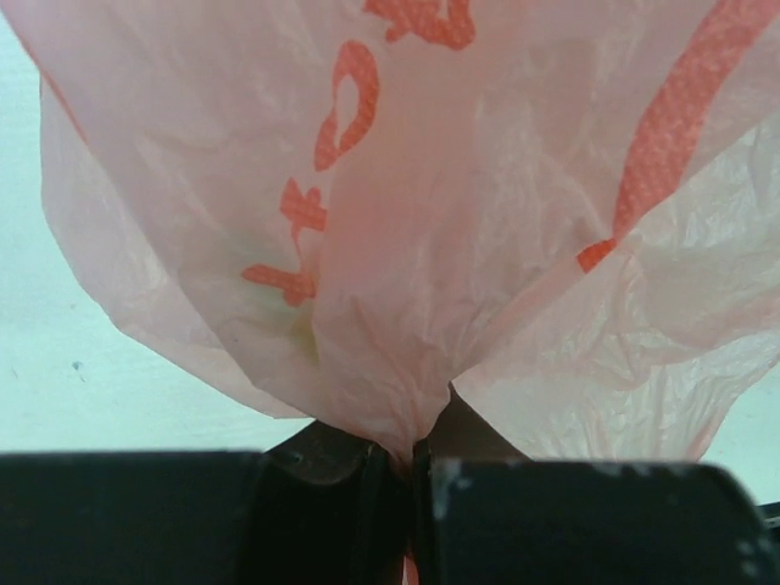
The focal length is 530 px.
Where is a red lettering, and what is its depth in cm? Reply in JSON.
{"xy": [355, 63], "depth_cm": 19.9}
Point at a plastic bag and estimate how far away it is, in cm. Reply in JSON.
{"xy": [635, 238], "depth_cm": 25.8}
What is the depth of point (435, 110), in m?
0.21
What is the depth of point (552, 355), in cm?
26.8
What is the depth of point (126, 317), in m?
0.21
